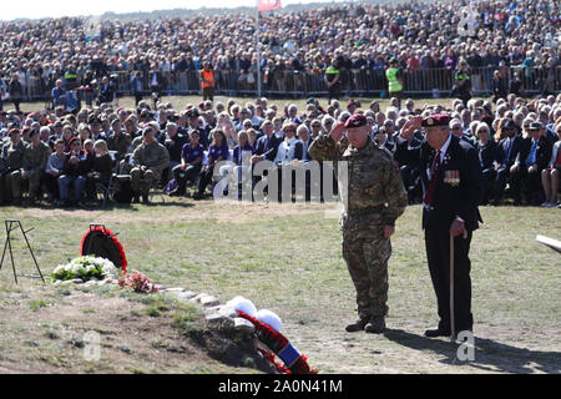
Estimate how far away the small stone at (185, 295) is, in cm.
925.0
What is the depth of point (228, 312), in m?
8.422
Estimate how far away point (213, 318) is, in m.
8.258
